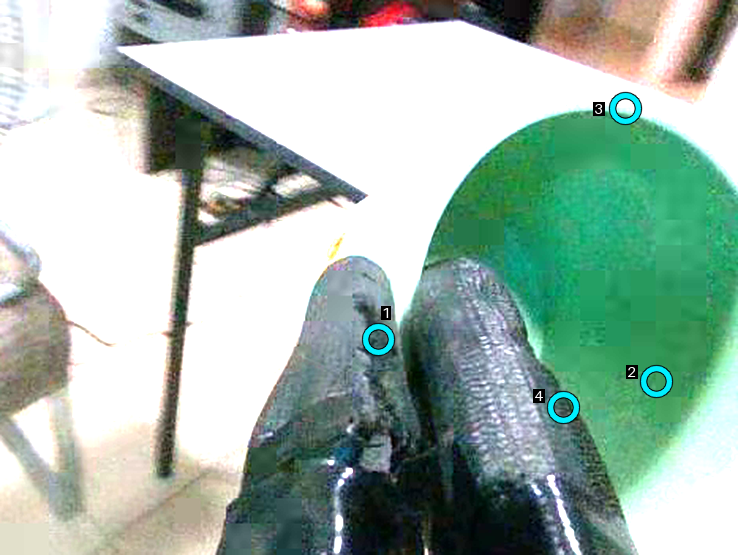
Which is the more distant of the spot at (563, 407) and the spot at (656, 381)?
The spot at (656, 381).
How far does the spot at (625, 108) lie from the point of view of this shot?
About 9.2 cm.
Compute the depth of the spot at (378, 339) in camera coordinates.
About 6.7 cm.
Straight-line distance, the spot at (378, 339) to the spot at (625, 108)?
About 5.4 cm.
